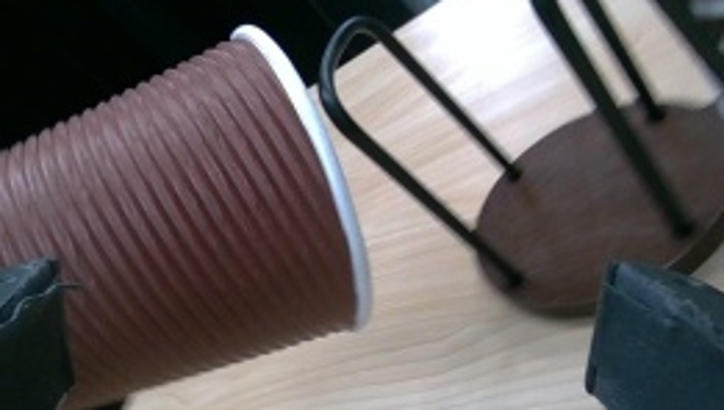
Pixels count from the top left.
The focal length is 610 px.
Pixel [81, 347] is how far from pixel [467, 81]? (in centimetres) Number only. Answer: 34.2
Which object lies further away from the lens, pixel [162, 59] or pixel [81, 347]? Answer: pixel [162, 59]
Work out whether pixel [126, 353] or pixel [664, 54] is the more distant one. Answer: pixel [664, 54]
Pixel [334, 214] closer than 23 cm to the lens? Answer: Yes
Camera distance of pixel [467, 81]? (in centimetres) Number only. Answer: 42.6
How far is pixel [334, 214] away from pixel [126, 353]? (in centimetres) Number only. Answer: 6.0
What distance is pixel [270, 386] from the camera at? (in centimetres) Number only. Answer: 35.4
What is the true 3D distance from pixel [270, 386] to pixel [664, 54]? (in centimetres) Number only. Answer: 27.1
